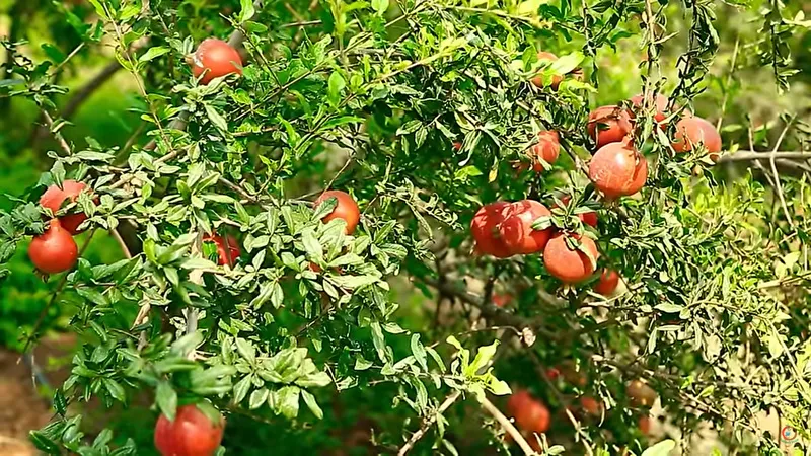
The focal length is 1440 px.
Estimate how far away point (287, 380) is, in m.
1.747
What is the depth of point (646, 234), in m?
2.001
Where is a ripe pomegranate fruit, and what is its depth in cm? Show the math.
Pixel: (618, 169)
Endpoints: (589, 175), (647, 163)
Size in the image = √((647 − 589)² + (175 − 163)²) = 59 px
Real size ≈ 8.0 cm
Distance from the camera = focal length × real size / size in the image = 1440 × 8.0 / 59 = 195.3 cm
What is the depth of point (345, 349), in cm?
195.6
